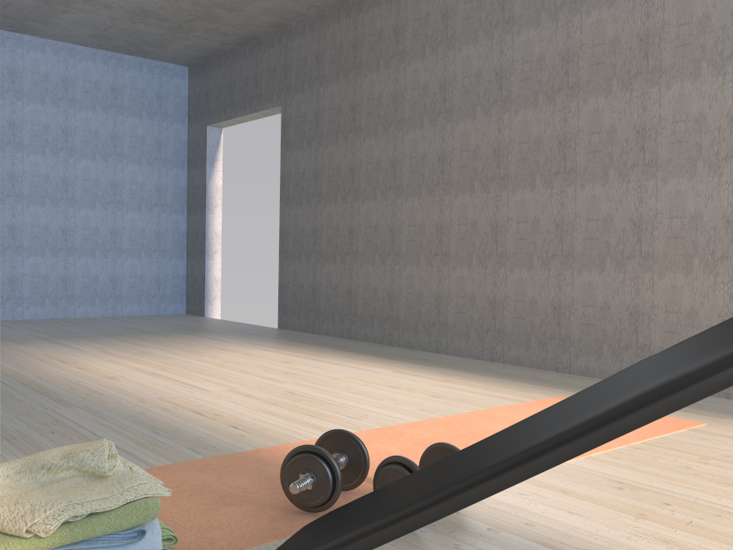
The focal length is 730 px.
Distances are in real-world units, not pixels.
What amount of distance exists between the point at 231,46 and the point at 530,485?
6210mm

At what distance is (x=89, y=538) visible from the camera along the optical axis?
1446 millimetres

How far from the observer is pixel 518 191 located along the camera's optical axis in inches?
183

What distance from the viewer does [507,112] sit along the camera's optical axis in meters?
4.72

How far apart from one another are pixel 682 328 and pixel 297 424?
2180 millimetres

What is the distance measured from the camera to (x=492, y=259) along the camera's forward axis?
481 centimetres

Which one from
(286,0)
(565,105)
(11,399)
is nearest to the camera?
(11,399)

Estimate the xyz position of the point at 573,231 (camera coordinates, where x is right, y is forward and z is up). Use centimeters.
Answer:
(122, 435, 26)

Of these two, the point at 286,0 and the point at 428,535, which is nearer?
the point at 428,535

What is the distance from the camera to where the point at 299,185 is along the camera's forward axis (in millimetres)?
6501

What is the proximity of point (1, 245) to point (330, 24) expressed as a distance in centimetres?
377

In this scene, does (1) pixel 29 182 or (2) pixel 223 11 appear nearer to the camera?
(2) pixel 223 11

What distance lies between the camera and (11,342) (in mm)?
5252

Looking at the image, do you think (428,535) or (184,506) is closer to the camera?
(428,535)

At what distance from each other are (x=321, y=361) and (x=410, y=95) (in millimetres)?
2120

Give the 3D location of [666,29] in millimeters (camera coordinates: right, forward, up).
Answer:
(1587, 3922, 1298)

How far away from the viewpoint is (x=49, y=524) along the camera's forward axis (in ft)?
4.44

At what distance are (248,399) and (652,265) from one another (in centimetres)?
227

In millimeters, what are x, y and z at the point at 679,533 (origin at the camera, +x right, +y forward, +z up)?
(772, 1801, -640)

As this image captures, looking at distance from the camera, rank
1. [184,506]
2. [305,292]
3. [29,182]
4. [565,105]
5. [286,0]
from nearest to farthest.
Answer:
1. [184,506]
2. [565,105]
3. [286,0]
4. [305,292]
5. [29,182]

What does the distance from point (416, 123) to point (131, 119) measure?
376cm

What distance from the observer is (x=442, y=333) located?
516 cm

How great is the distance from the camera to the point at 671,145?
390 centimetres
